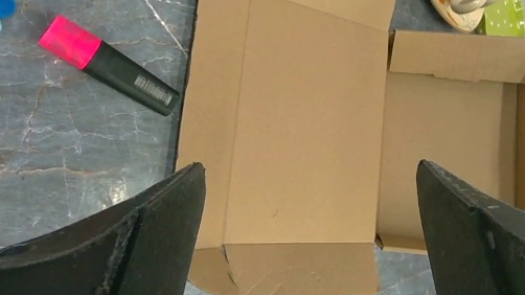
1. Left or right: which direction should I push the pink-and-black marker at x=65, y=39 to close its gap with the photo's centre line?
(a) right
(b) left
a
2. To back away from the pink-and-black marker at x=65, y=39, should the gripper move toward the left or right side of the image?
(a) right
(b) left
a
